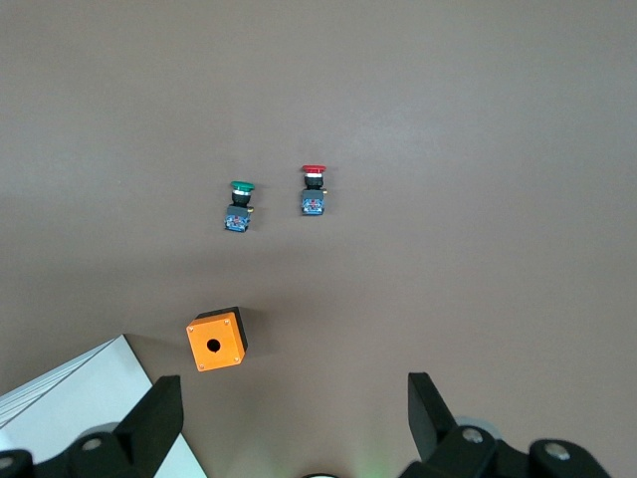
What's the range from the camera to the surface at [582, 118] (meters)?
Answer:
0.608 m.
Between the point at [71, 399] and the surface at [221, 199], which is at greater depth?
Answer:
The surface at [221, 199].
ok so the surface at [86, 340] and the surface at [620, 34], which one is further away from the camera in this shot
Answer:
The surface at [86, 340].
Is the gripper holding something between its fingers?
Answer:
No, there is nothing held between the fingers.
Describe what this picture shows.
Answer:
A plain grey-brown surface holds two push-button switches, one green and one red, along with an orange and black box with a round hole, while black gripper parts and a white object show at the bottom.
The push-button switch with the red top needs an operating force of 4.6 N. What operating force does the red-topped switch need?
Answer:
It needs an operating force of 4.6 N.
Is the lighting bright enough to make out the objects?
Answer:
Yes, the light is soft and fairly even, so the objects are easy to make out.
